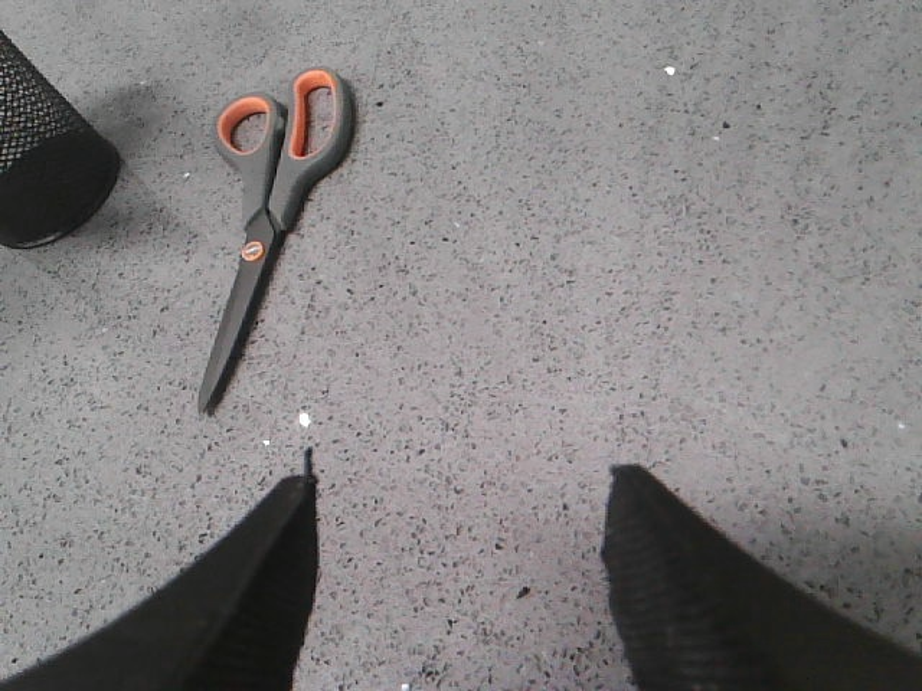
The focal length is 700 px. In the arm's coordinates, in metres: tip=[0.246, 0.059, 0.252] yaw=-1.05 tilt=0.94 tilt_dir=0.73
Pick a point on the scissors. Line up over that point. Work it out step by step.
Scissors: pixel (280, 172)
Where the gripper would land: (587, 640)
Error right in the image ≈ -0.124 m
Error up in the image ≈ 0.222 m
Image right, in the arm's axes = (cos(yaw), sin(yaw)) = (cos(-1.05), sin(-1.05)) = (0.498, -0.867)
Image up, in the arm's axes = (-sin(yaw), cos(yaw)) = (0.867, 0.498)
Move = error right × image right + error up × image up = -0.124 × (0.498, -0.867) + 0.222 × (0.867, 0.498) = (0.131, 0.218) m
New position = tip + move = (0.246, 0.059) + (0.131, 0.218) = (0.377, 0.277) m
Length of the move = √(0.131² + 0.218²) = 0.254 m
Lined up before moving (within 0.02 m)? 0.254 ≥ 0.02, so no
